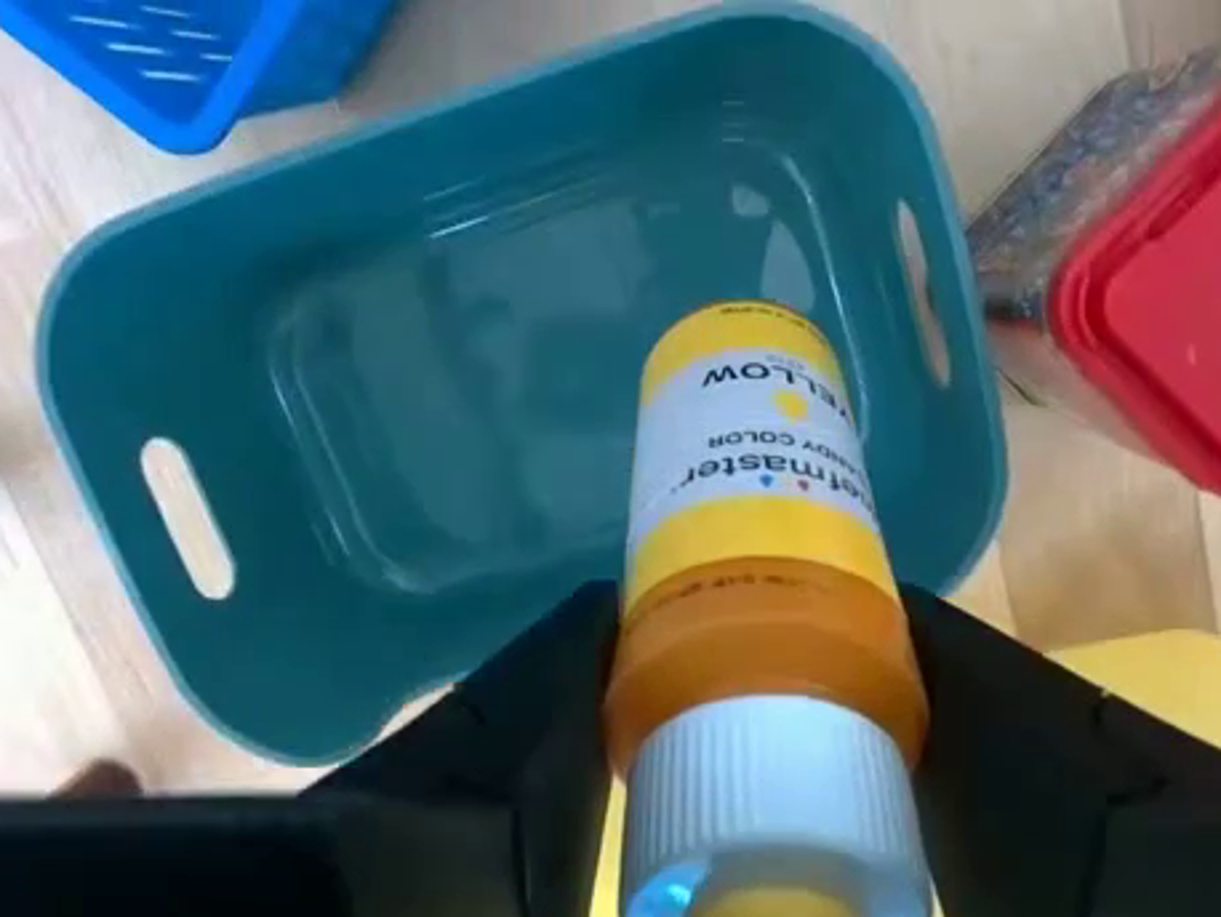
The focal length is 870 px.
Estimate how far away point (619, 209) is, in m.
0.19
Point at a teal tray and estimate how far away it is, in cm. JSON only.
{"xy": [374, 318], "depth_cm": 19.7}
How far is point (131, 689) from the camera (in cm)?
23.0
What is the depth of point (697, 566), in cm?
8.9
